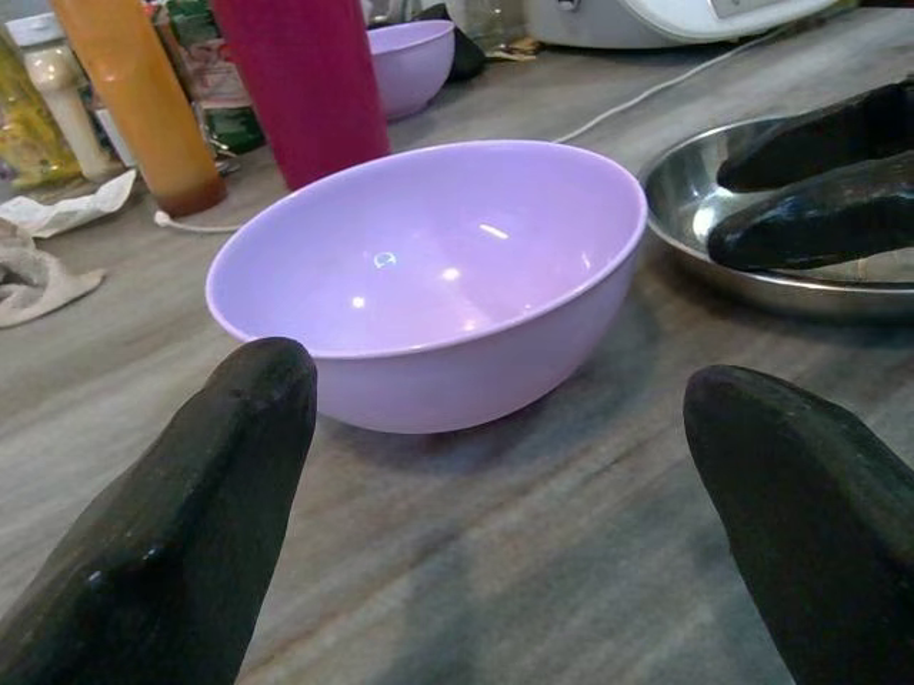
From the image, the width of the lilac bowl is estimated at 11.3 cm.
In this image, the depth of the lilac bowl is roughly 25.5 cm.
